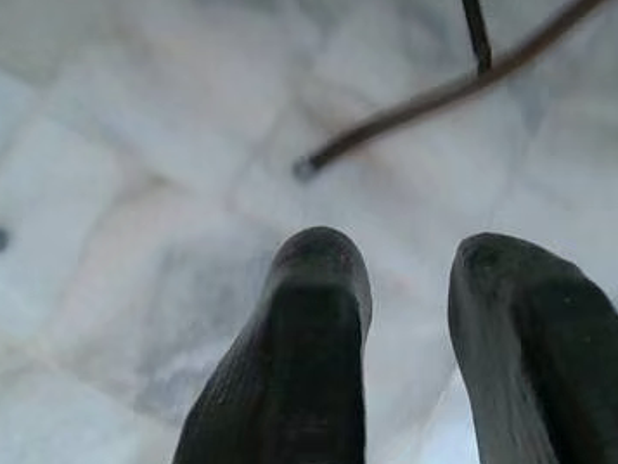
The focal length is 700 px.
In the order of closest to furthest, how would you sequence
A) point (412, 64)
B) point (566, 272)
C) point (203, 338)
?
point (566, 272) → point (203, 338) → point (412, 64)

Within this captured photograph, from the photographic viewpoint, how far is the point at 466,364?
0.297 ft

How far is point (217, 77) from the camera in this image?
890mm

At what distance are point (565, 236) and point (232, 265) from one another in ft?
1.277

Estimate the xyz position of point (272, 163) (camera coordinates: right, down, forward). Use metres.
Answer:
(-0.045, -0.081, 0.848)

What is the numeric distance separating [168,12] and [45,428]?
541 millimetres

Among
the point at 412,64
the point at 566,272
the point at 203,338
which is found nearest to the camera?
the point at 566,272

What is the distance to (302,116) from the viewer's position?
0.870 metres

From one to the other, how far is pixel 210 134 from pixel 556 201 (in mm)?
424

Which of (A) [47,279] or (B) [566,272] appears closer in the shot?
(B) [566,272]

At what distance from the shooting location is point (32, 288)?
0.792 m

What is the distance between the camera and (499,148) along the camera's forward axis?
2.810 ft

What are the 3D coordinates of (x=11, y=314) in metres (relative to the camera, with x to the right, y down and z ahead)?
(-0.339, 0.094, 0.780)

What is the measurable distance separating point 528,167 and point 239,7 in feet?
1.381

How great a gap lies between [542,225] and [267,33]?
0.419 metres

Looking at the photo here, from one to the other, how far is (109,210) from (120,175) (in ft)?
0.150

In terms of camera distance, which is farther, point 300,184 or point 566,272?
point 300,184

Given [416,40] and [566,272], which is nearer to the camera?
[566,272]

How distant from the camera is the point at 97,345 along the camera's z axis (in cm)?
76.3

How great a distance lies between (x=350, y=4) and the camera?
3.045ft

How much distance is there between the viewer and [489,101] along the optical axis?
877 mm

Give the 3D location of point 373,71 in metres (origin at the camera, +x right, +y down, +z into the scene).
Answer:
(0.079, -0.199, 0.891)

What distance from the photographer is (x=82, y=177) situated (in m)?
0.845
